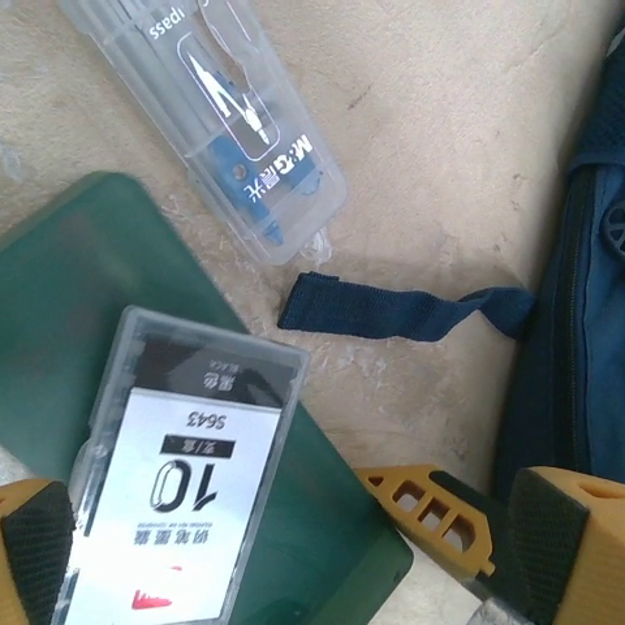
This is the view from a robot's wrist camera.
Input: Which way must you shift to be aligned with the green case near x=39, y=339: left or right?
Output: The green case near x=39, y=339? left.
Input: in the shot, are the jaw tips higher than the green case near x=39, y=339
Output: No.
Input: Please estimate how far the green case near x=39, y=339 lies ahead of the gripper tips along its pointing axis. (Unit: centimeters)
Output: Around 4.1 centimeters forward.
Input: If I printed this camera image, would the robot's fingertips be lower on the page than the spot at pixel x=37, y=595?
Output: No.
